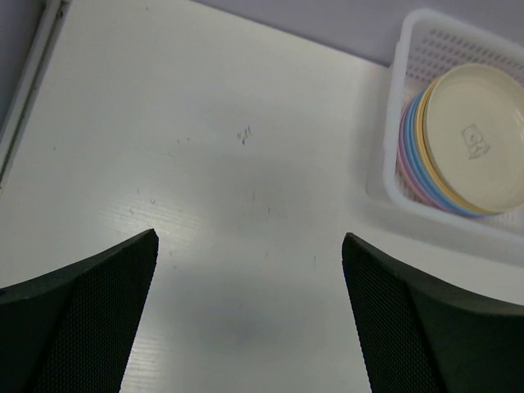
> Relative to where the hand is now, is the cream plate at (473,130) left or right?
Right
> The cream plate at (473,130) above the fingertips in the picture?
Yes
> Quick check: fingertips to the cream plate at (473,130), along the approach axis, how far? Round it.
~26 cm
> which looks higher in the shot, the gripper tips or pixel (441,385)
The gripper tips
